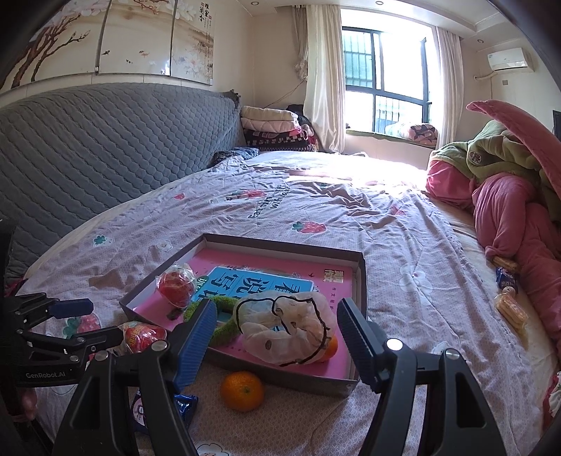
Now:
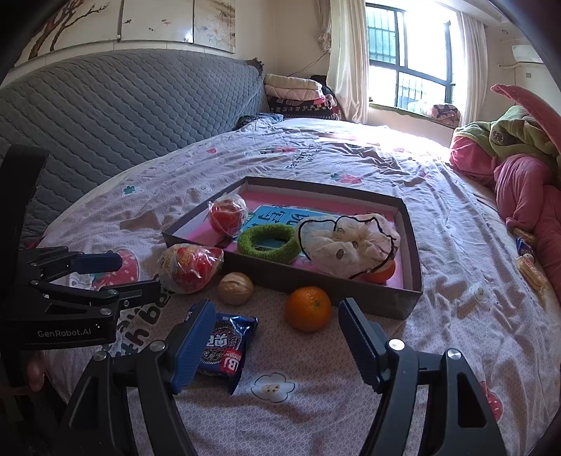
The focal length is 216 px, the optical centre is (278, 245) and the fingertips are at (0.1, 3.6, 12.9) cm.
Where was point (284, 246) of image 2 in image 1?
[223, 326]
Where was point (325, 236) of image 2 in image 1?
[258, 322]
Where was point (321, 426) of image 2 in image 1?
out of view
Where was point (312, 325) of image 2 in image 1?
[244, 407]
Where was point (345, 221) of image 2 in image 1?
[283, 300]
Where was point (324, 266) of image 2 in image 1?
[256, 353]
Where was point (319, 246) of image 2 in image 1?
[251, 333]
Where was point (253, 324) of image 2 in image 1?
[192, 401]
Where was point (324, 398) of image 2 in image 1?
out of view
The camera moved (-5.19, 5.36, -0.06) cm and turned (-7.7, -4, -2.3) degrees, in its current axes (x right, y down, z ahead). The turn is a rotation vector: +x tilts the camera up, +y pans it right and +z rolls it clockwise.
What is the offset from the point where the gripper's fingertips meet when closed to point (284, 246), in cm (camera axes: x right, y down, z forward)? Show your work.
Same point in image 1: (223, 326)
Lens distortion: too large to triangulate
Estimated depth ~ 22.7 cm
Right of the camera = (x - centre x) * depth / focal length = (284 - 278) * 22.7 / 216 = 0.6 cm
Down from the camera = (y - centre y) * depth / focal length = (246 - 245) * 22.7 / 216 = 0.1 cm
From the fingertips = (right, down, depth) - fingertips = (0.6, 0.1, 22.7) - (0.1, 3.6, 12.9) = (0.5, -3.5, 9.8) cm
Between the fingers? no
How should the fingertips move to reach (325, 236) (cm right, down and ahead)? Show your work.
Same point in image 1: (258, 322)
Lens distortion: small
With the camera's turn undone = (258, 322) rotated by (7.7, 4, 2.3) degrees = (271, 290)
Disparity in x = 271 - 325 = -54 px
Pixels from centre = 271 - 278 = -7 px
Depth = (focal length * move right - pixels from centre * move ahead) / disparity = (216 * (-5.19) - (-7) * (-0.06)) / (-54) = (-1121.04 - 0.42) / (-54) = -1121.46 / (-54) = 20.8 cm
Right of the camera = (x - centre x) * depth / focal length = (325 - 278) * 20.8 / 216 = 4.5 cm
Down from the camera = (y - centre y) * depth / focal length = (236 - 245) * 20.8 / 216 = -0.9 cm
From the fingertips = (right, down, depth) - fingertips = (4.5, -0.9, 20.8) - (0.1, 3.6, 12.9) = (4.4, -4.5, 7.9) cm
Between the fingers? no
